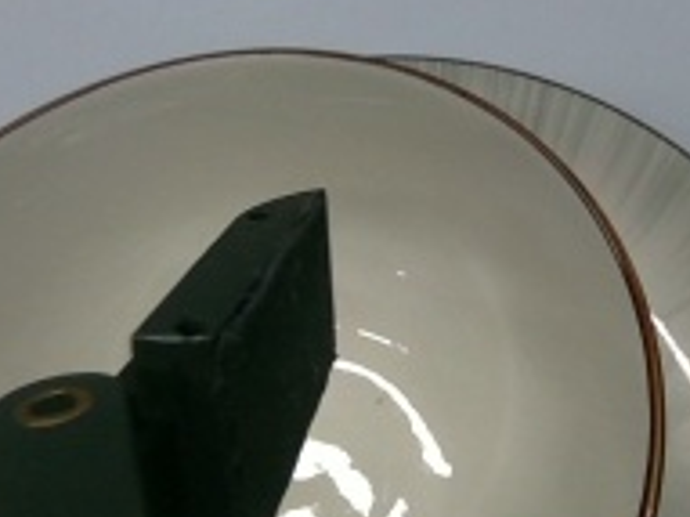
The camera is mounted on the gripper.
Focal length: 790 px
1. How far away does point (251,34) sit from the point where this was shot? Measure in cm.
The camera is 23.8 cm from point (251,34).
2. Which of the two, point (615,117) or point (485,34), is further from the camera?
I'd go with point (485,34).
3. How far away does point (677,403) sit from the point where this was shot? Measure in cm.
Its depth is about 16.2 cm.
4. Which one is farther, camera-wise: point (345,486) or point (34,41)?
Looks like point (34,41).
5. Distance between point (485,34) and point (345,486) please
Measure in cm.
About 13.5 cm, straight-line.
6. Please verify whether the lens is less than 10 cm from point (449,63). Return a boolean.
False
